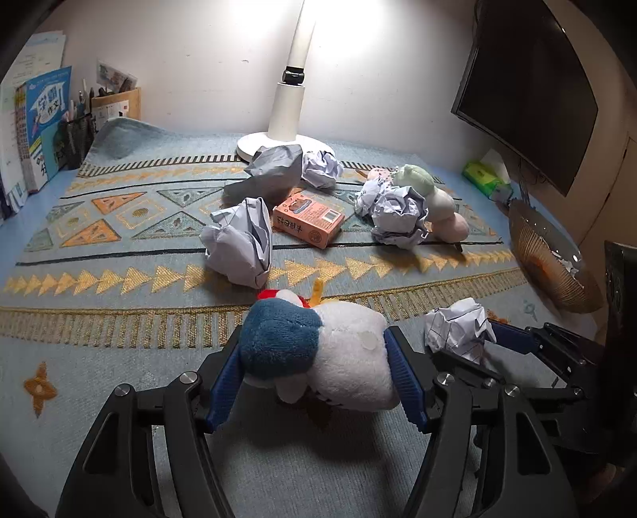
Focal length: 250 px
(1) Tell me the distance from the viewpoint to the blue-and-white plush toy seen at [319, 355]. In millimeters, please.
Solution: 95
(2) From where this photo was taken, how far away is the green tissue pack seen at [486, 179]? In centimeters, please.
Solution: 51.7
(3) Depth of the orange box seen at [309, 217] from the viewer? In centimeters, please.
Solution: 21.6
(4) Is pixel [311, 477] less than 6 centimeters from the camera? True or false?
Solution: False.
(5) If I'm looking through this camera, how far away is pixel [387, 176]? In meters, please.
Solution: 0.313
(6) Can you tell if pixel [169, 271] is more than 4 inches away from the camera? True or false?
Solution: True.
